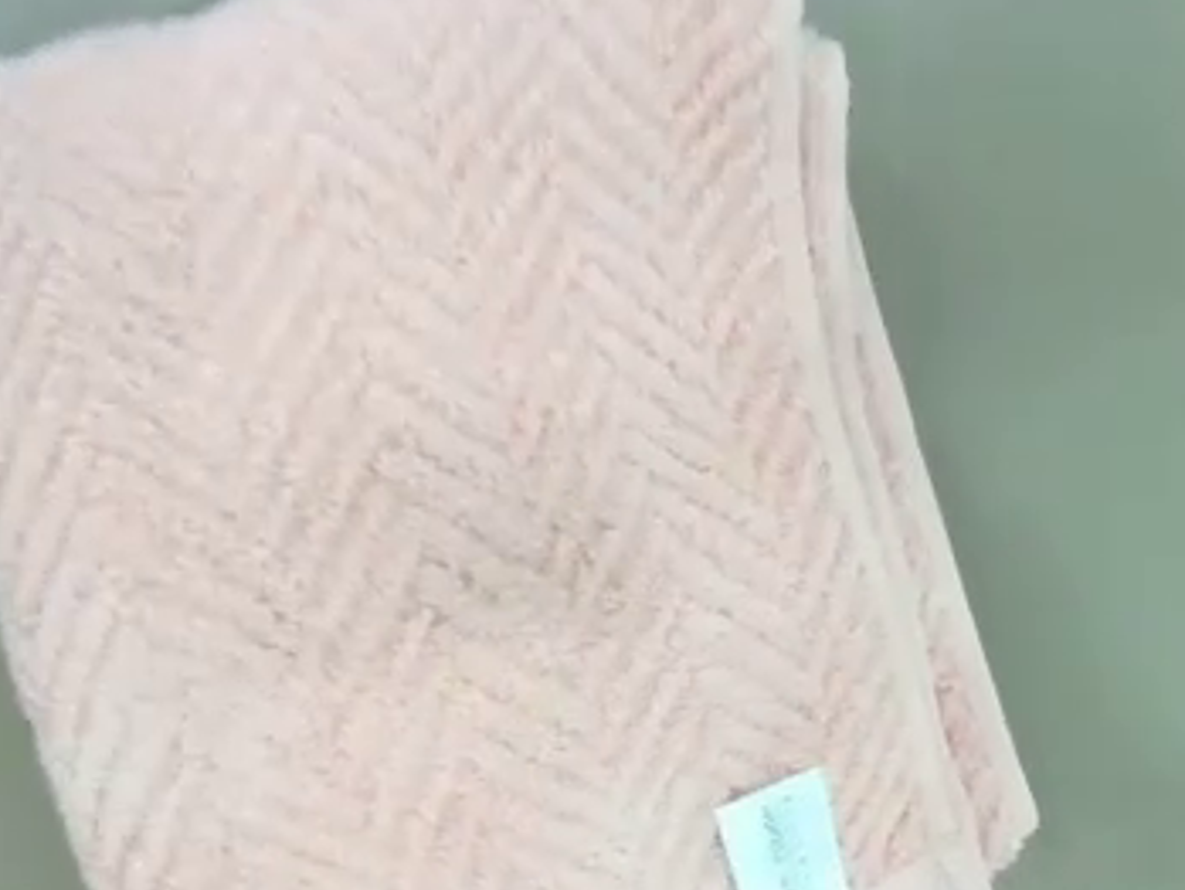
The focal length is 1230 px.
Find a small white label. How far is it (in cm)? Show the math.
Position in the image: (782, 854)
Edge pixels: (730, 882), (839, 843)
Size in the image = √((839 - 730)² + (882 - 843)²) = 116 px
True size ≈ 2.7 cm
Distance from the camera = focal length × true size / size in the image = 1230 × 2.7 / 116 = 28.6 cm
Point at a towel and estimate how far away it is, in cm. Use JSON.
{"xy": [453, 511], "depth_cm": 23.5}
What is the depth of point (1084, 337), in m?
0.379
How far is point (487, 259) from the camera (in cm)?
23.2
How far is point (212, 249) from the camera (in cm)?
21.2
